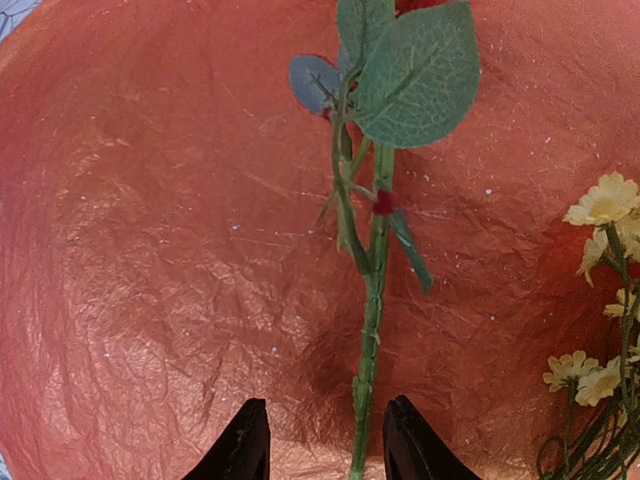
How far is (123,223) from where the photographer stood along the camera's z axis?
0.392 ft

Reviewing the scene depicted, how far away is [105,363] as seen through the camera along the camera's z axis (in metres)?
0.121

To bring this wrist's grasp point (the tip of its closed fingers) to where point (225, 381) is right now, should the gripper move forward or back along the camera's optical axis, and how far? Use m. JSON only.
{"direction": "forward", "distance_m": 0.021}

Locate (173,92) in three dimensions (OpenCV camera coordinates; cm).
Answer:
(-6.0, -6.0, 12.2)

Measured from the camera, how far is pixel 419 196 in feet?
0.353

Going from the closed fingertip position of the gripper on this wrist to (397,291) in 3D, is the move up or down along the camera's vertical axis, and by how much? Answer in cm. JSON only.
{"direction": "up", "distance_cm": 3.5}

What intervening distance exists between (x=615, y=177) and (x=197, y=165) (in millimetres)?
134

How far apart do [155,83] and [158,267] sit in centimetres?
7.6

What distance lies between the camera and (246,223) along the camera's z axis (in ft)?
0.382

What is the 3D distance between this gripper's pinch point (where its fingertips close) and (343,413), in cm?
1.7

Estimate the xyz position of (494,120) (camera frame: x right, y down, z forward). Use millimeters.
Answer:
(61, -41, 104)

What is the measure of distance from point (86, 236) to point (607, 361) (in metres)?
0.211

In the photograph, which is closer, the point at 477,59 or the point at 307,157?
the point at 477,59

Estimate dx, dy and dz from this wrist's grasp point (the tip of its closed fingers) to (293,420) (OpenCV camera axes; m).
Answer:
(-0.011, 0.013, 0.017)

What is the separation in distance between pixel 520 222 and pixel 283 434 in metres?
0.112

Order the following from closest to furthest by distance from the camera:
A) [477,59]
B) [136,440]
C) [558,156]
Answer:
[477,59] < [558,156] < [136,440]

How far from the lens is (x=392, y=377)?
0.105 metres

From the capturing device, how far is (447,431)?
9.9cm

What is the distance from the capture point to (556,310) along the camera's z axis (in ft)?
0.315

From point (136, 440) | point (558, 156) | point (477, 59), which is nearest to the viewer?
point (477, 59)

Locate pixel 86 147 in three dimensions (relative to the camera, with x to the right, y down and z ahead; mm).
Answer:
(-99, -38, 116)

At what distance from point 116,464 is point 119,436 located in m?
0.022

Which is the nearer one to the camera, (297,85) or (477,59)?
(477,59)

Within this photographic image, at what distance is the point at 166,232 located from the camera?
0.120 meters

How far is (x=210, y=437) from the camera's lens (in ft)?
0.380

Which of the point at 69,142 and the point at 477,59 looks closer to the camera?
the point at 477,59

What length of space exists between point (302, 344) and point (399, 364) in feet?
0.109
